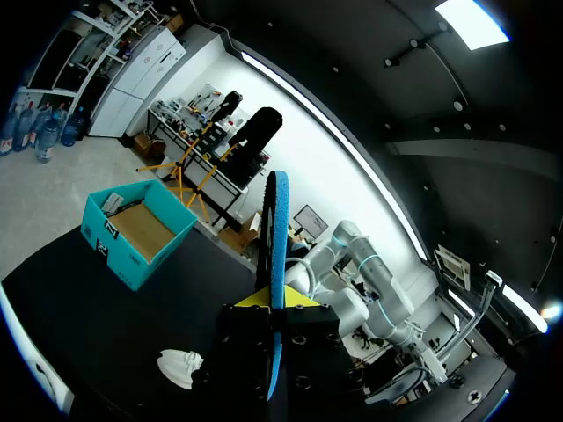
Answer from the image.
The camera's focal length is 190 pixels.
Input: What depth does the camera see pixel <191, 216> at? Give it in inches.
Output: approx. 29.6 in
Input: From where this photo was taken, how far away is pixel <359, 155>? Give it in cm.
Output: approx. 284.3 cm
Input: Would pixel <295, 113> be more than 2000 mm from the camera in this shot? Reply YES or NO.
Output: YES
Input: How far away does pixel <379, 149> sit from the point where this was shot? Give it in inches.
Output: approx. 110.2 in
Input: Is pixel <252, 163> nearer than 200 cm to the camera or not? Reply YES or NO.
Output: NO
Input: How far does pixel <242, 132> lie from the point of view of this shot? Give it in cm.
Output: approx. 193.9 cm
